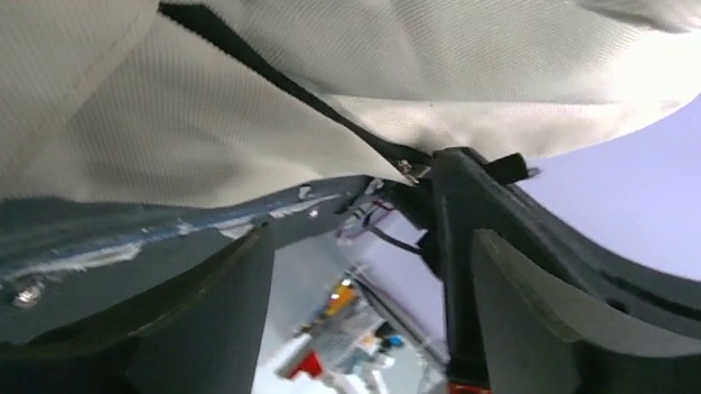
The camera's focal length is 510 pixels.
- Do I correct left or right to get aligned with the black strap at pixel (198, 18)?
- Left
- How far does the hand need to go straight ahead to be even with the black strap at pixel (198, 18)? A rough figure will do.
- 12 millimeters
